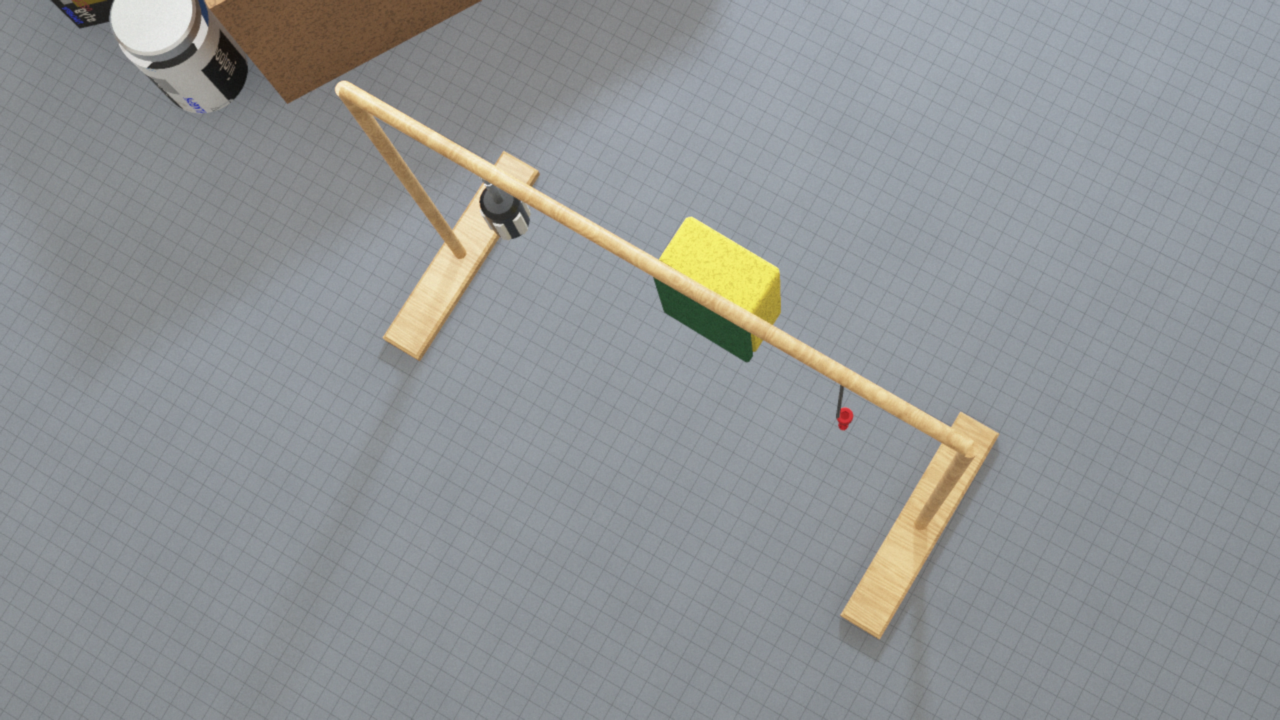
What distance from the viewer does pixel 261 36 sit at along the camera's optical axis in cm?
113.4

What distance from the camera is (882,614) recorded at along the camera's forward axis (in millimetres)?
1110

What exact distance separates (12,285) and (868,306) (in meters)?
0.62

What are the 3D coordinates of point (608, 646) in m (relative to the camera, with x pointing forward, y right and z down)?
(1.134, -0.021, 0.194)

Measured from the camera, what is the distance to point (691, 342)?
1.17 metres

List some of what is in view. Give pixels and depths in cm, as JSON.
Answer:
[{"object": "sponge", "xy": [725, 280], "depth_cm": 85.1}, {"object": "screwdriver", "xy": [503, 212], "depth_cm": 92.7}]

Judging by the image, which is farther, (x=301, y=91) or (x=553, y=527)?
(x=301, y=91)

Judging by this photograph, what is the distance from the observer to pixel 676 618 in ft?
3.72

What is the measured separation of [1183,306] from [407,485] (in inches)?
21.60

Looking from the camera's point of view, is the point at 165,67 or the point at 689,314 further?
the point at 165,67

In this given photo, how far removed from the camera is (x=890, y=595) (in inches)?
43.79

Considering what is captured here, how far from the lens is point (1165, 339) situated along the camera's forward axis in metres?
1.14

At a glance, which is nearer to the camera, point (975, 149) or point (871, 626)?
point (871, 626)

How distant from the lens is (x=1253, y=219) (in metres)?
1.16

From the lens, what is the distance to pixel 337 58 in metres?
1.21

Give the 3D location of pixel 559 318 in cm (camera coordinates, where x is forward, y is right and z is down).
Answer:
(118.5, -5.7, -2.9)

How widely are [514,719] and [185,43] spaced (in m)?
0.51

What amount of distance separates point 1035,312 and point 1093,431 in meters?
0.09
